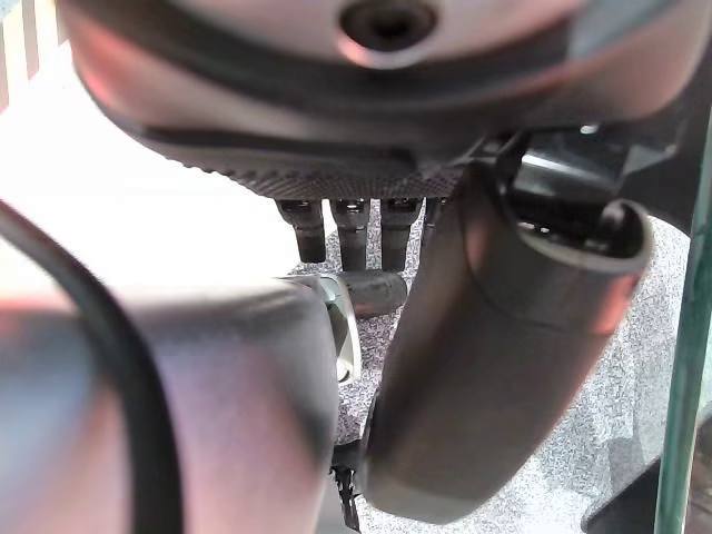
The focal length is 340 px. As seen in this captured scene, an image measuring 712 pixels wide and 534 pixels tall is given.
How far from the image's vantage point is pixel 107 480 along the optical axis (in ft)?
0.207

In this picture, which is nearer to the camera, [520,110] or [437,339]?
[520,110]

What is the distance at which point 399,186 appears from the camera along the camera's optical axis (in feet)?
0.259

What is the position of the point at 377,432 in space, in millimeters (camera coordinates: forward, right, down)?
(91, 1, 42)

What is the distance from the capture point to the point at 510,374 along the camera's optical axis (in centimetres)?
7.0

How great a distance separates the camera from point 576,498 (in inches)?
23.35

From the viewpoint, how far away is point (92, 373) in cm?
6.9

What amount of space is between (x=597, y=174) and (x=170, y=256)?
1.898 ft

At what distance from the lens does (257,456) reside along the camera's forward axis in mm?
94

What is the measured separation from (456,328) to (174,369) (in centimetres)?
7.0

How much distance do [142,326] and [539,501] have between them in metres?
0.727

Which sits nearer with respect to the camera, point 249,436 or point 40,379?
point 40,379

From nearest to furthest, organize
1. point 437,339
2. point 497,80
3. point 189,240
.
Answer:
point 497,80 → point 437,339 → point 189,240

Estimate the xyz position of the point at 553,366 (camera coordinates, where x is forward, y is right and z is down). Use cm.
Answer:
(6.7, 3.6, 1.7)

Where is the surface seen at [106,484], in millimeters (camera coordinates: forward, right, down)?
(63, -51, 39)

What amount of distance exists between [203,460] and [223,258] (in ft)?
1.593

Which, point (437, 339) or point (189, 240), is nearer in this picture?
point (437, 339)

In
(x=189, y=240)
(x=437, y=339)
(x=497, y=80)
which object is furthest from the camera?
(x=189, y=240)

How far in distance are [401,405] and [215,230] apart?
513 millimetres

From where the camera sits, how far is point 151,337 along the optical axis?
8.3 cm

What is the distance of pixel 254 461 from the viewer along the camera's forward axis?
9.2 cm

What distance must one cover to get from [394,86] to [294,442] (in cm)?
10.5

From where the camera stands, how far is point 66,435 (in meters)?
0.060
